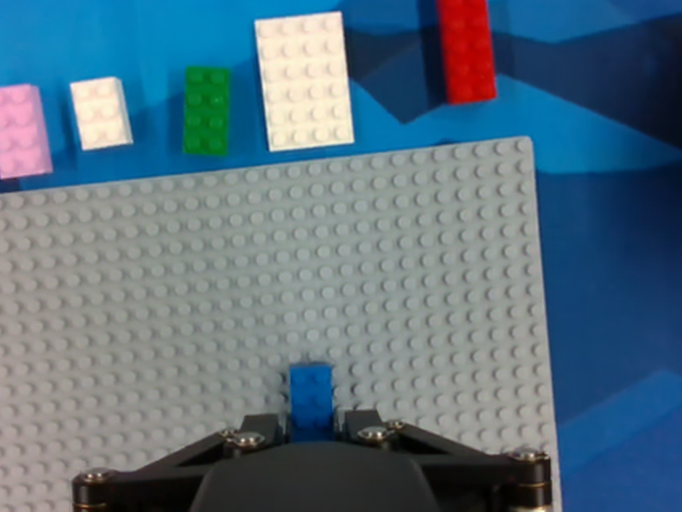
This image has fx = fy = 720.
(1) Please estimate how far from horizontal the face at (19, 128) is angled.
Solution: 2°
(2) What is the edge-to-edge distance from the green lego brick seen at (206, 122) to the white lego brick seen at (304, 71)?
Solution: 12 millimetres
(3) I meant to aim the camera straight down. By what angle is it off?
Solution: 8°
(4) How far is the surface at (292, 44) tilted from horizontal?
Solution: 0°
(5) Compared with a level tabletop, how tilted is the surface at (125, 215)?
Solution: 1°
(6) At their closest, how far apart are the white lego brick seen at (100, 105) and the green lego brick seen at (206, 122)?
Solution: 20 millimetres
